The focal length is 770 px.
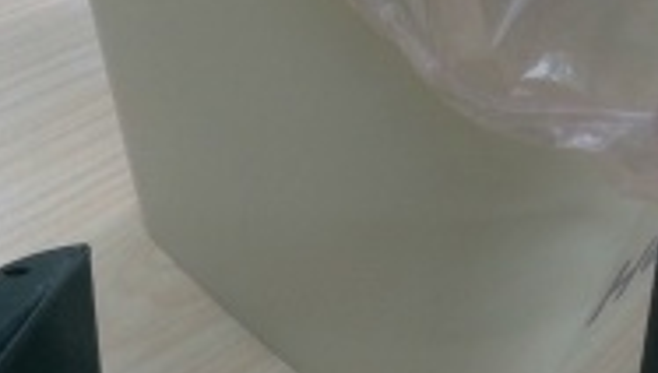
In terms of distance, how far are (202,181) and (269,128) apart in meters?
0.041

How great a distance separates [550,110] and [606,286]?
0.080m

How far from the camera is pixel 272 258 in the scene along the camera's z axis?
18.4cm

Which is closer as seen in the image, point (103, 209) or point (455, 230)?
point (455, 230)

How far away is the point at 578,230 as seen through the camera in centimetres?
13.6

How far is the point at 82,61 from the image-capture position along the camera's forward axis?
312 millimetres

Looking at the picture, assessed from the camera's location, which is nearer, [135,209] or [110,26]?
[110,26]

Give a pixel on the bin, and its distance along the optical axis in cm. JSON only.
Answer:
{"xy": [339, 163], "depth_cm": 14.6}

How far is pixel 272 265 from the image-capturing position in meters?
0.187

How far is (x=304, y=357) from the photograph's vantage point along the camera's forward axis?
0.200 meters

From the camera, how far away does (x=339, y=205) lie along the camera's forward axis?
15.3 centimetres

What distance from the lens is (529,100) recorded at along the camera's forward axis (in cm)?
9.9

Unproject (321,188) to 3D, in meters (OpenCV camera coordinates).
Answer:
(-0.002, 0.001, 0.155)

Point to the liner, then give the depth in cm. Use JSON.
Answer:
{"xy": [652, 36], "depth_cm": 9.8}

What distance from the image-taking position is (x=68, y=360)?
89mm

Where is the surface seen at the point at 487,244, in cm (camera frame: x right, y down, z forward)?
(2.8, 1.0, 13.6)

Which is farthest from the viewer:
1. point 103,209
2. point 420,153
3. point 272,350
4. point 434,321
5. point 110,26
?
point 103,209

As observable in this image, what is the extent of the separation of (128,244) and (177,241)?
0.024 metres

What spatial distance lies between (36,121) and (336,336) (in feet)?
0.526
